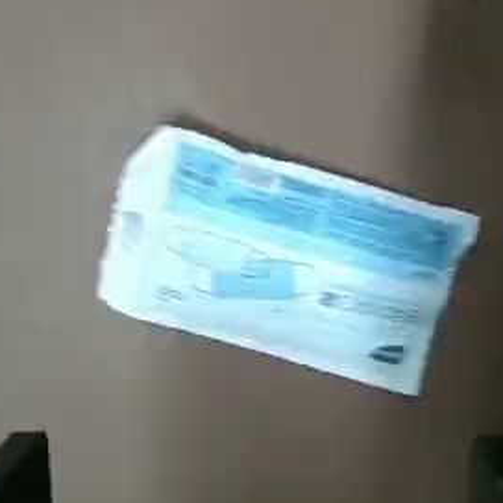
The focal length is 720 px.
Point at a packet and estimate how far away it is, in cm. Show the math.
Position in the image: (289, 256)
Endpoints: (113, 208), (447, 304)
Span in the image = sqrt((447 - 113)^2 + (304 - 208)^2) = 348 px
Actual span: about 24.7 cm
Depth = focal length * actual span / span in the image = 720 * 24.7 / 348 = 51.1 cm
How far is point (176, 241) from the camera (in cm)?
50.1
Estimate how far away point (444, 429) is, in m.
0.551
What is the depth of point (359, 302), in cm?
51.1
